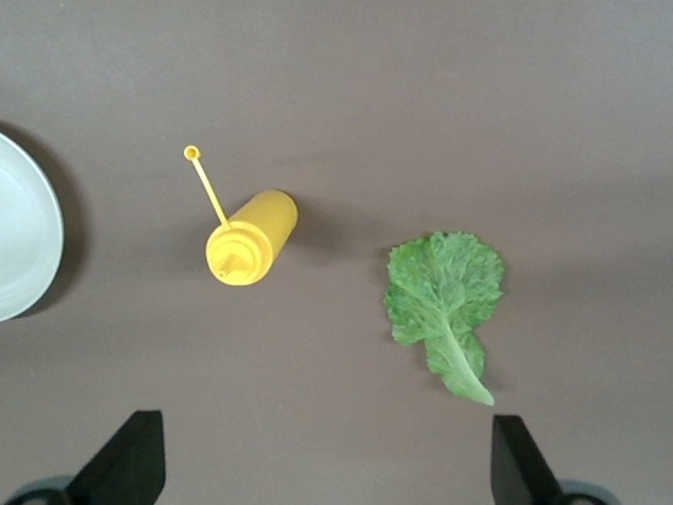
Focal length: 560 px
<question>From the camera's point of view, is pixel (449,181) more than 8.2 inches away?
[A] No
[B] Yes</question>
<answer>[B] Yes</answer>
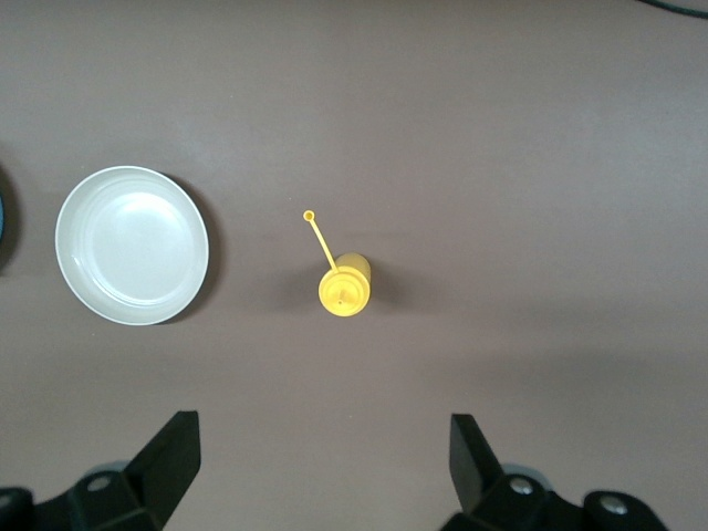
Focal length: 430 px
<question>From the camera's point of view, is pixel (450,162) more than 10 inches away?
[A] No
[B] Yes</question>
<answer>[B] Yes</answer>
